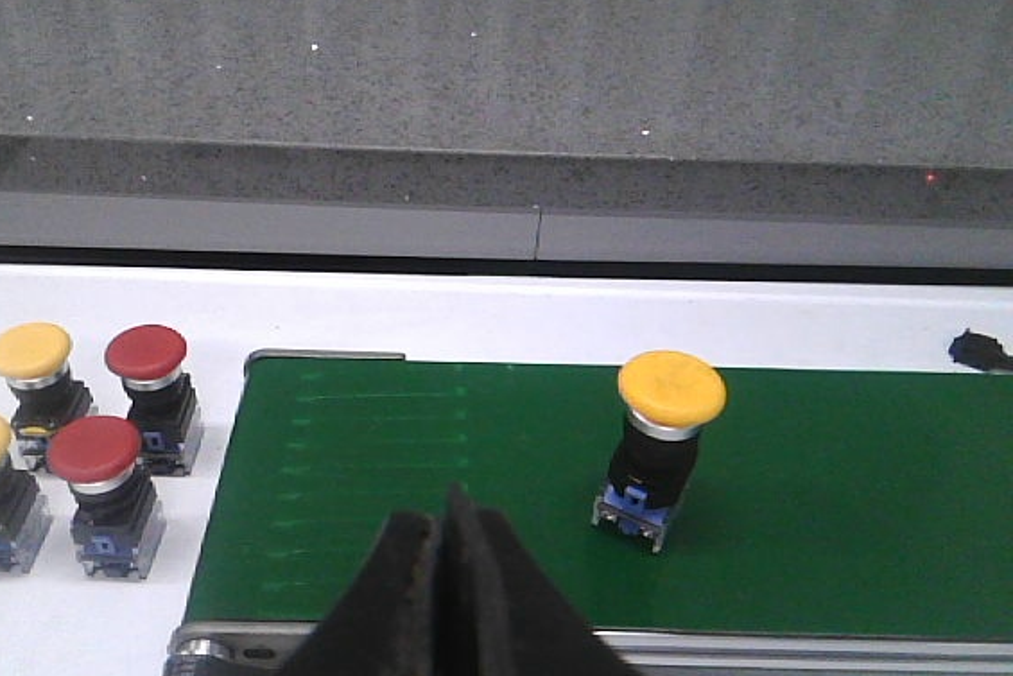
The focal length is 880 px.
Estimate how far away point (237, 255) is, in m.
0.609
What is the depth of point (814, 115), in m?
0.587
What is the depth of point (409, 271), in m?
0.618
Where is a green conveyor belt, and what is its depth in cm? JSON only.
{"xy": [847, 511], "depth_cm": 37.1}
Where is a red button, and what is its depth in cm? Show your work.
Position in the image: (94, 449)
Opposite edges: (49, 450), (138, 450)
Apparent size = 138 - 49 = 89 px
Real size ~ 3.7 cm
Depth = focal length * real size / apparent size = 880 * 3.7 / 89 = 36.6 cm
